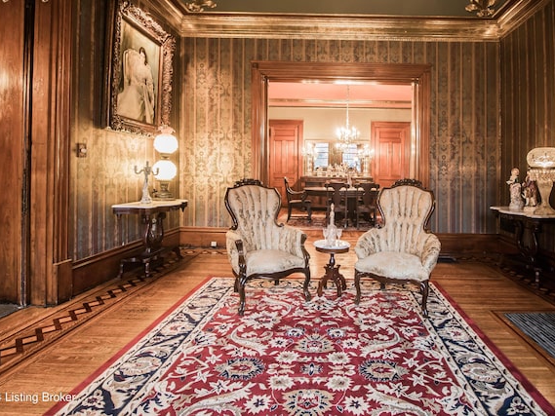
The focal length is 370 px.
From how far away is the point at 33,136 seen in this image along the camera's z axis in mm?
3241

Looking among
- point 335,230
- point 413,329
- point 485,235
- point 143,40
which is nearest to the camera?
point 413,329

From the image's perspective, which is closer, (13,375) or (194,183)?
(13,375)

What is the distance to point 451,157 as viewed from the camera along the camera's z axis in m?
5.84

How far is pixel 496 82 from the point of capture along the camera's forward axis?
5.79 meters

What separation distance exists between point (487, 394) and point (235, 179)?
4.66 meters

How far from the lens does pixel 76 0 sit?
11.5 ft

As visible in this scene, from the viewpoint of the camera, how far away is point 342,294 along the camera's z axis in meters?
3.70

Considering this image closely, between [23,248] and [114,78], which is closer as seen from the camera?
[23,248]

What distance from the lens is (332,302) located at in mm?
3458

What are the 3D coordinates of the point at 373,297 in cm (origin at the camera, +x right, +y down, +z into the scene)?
(94, 88, 361)

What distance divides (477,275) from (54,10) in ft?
17.3

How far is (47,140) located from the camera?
3231 millimetres

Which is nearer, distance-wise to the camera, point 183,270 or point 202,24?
point 183,270

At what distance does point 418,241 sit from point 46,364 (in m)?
3.14

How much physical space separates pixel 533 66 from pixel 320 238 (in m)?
4.07

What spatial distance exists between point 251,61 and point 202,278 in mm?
3596

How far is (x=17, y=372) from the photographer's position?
215 cm

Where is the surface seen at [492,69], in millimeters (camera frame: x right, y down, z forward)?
(3387, -2186, 5808)

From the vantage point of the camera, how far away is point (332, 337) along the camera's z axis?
2658 millimetres

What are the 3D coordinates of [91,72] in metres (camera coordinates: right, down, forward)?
(-1.92, -1.40, 3.80)

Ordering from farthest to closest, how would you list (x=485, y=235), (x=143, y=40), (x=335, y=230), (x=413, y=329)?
(x=485, y=235)
(x=143, y=40)
(x=335, y=230)
(x=413, y=329)

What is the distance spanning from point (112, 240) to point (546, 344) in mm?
4164
